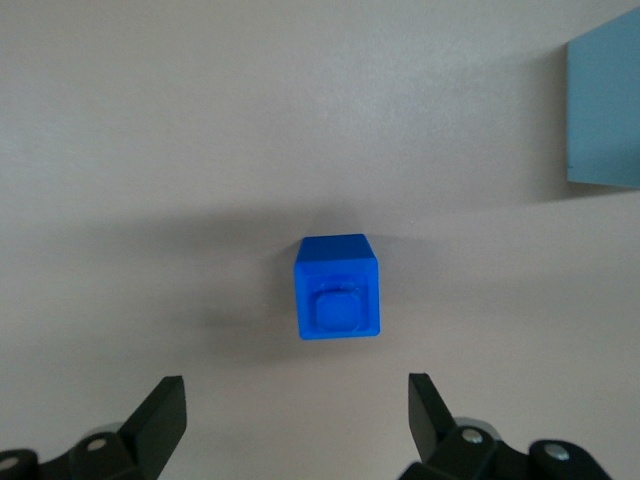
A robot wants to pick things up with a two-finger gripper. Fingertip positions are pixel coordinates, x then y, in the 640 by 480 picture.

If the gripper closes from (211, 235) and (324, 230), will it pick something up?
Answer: No

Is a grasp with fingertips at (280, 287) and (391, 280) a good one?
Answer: Yes

